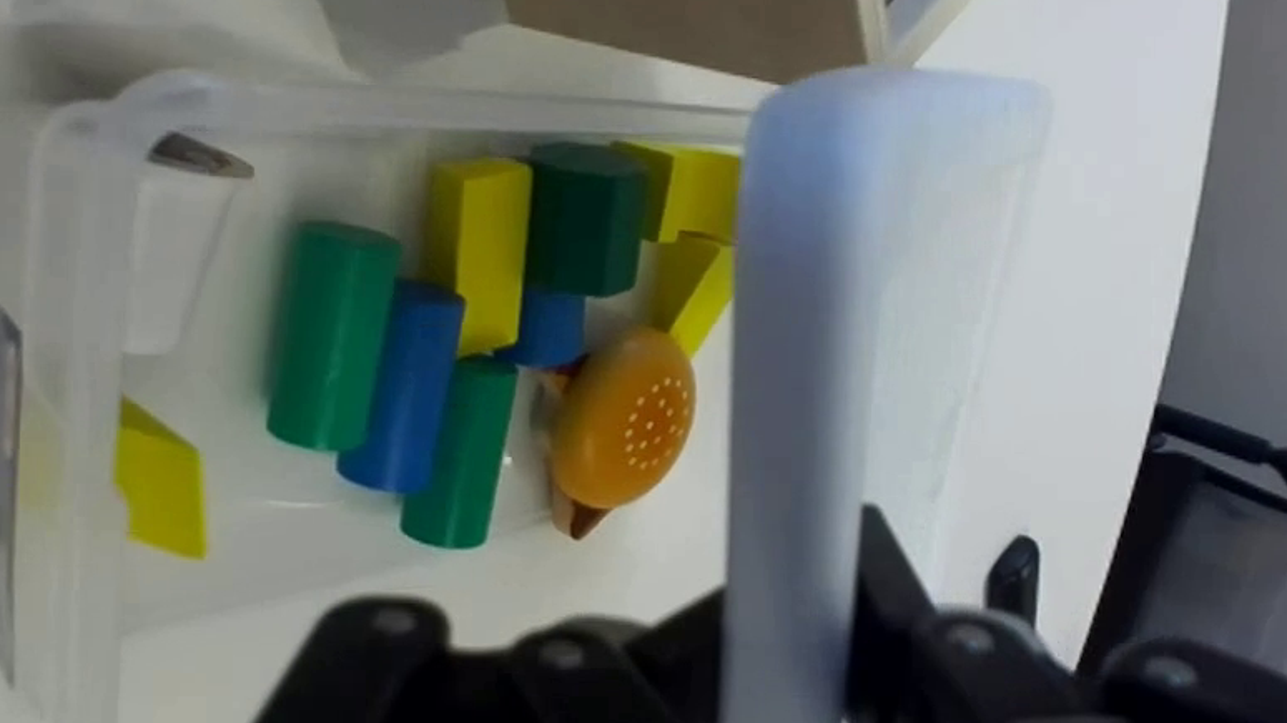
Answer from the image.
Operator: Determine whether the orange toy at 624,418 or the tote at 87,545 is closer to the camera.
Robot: The tote is nearer the lens.
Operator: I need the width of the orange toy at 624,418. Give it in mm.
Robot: It measures about 74 mm.
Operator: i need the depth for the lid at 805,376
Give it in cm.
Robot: 13.1 cm, roughly.
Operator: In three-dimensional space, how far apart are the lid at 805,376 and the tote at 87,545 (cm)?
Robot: Just about 19.2 cm.
